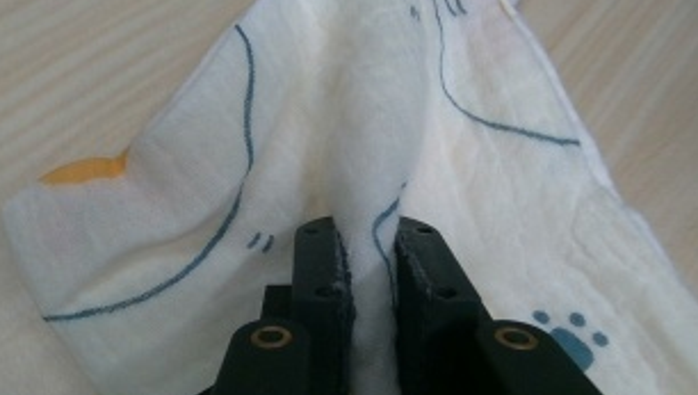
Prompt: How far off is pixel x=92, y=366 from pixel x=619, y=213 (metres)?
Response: 0.107 m

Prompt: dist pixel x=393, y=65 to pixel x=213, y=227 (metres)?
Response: 0.049 m

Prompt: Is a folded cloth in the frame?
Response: yes

